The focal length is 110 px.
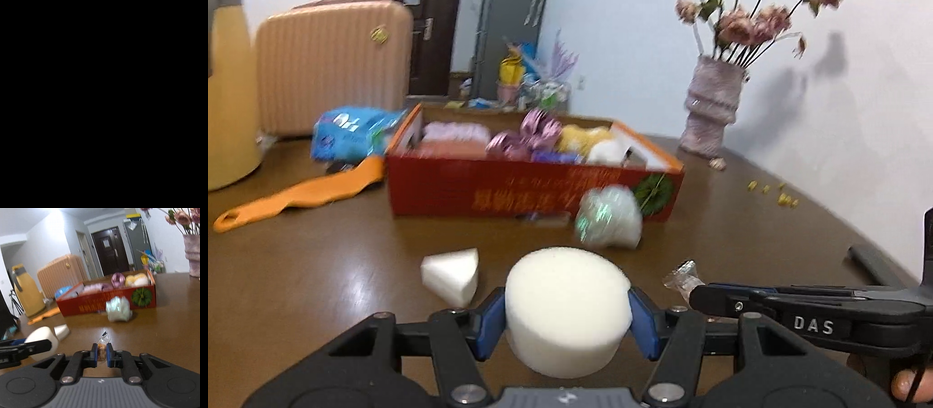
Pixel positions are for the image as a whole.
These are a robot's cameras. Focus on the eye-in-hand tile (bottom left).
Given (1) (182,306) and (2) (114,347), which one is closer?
(2) (114,347)

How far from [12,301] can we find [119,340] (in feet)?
9.08

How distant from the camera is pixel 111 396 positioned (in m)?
0.04

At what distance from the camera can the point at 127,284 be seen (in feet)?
1.45

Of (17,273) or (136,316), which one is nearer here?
(136,316)

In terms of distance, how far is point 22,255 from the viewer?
2.81 metres

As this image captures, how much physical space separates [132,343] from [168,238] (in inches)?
63.62

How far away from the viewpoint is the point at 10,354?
0.09m

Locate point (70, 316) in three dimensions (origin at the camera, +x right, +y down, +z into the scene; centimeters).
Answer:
(-10.4, 3.1, 39.1)

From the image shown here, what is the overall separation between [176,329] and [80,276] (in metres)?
0.57

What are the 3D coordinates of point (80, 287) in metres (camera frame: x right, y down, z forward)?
(-0.094, -0.097, 0.533)

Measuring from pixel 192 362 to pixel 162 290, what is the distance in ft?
1.05

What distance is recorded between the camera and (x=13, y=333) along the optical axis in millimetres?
417

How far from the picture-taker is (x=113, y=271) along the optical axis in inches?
181.35

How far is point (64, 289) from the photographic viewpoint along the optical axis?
0.57 m

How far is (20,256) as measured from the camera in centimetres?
284.1

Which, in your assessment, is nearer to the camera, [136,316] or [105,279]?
[136,316]
